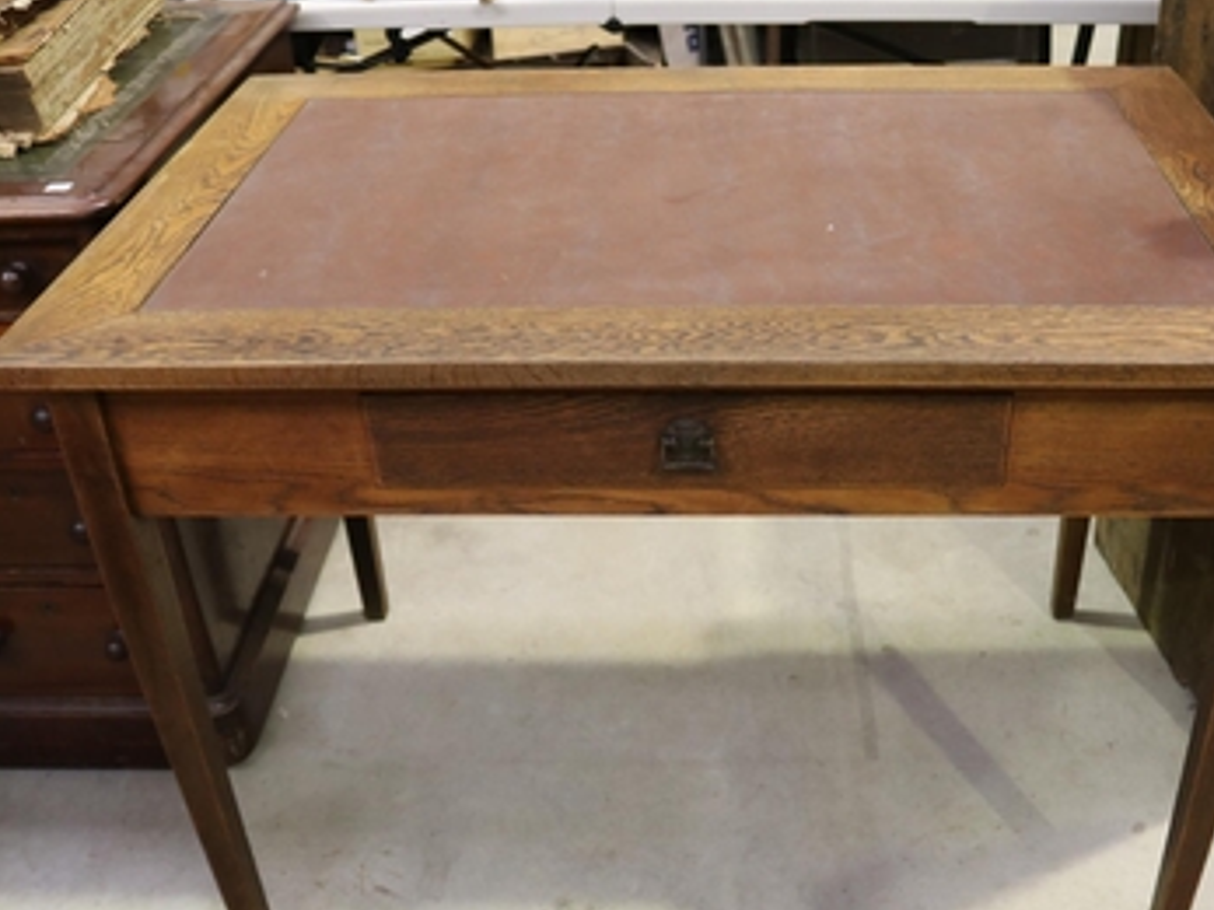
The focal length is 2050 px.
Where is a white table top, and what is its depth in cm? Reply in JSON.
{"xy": [694, 1], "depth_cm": 259.2}
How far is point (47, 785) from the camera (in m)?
2.16
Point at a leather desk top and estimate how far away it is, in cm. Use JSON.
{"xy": [697, 246], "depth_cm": 167.3}
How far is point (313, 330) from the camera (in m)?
1.56
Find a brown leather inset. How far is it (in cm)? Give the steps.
Position in the image: (704, 208)
Edges: (190, 250), (1177, 208)
Apparent size = sqrt((1177 - 190)^2 + (250 - 208)^2) = 988 px
Actual size: about 83.7 cm
Distance from the camera = focal length * actual size / apparent size = 2050 * 83.7 / 988 = 173.7 cm
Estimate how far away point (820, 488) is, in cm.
160.8
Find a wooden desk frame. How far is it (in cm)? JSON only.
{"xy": [715, 365], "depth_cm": 152.6}
